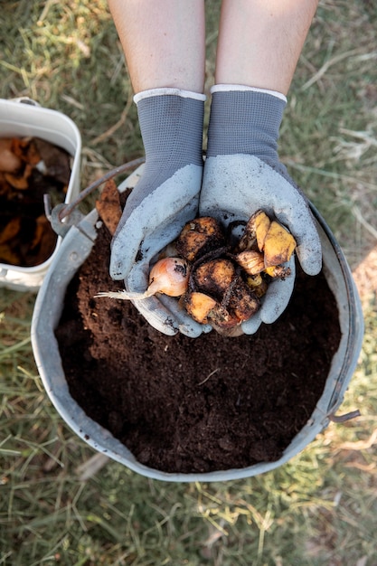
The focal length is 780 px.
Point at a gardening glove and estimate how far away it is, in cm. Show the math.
Location: (161, 199)
Opposite edges: (150, 324), (174, 89)
Span in pixels = √((174 − 150)² + (324 − 89)²) = 236 px
Real span ≈ 21.2 cm
Distance = focal length × real span ÷ span in pixels = 780 × 21.2 ÷ 236 = 70.1 cm
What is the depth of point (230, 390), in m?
0.760
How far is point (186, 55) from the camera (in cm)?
70.5
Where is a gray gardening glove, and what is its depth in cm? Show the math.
Location: (255, 181)
Opposite edges: (230, 85), (284, 309)
Span in pixels = √((284 − 230)² + (309 − 85)²) = 230 px
Real span ≈ 20.8 cm
Distance = focal length × real span ÷ span in pixels = 780 × 20.8 ÷ 230 = 70.5 cm
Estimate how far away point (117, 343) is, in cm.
75.9
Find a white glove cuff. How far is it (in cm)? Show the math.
Location: (246, 88)
Opposite edges: (212, 86), (286, 97)
Span in pixels = √((286 − 212)² + (97 − 86)²) = 75 px
Real span ≈ 6.7 cm
Distance = focal length × real span ÷ span in pixels = 780 × 6.7 ÷ 75 = 69.7 cm
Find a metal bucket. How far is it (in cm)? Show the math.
Location: (116, 448)
Opposite edges: (34, 347), (357, 358)
Span in pixels = √((357 − 34)² + (358 − 347)²) = 323 px
Real span ≈ 31.0 cm
Distance = focal length × real span ÷ span in pixels = 780 × 31.0 ÷ 323 = 74.9 cm
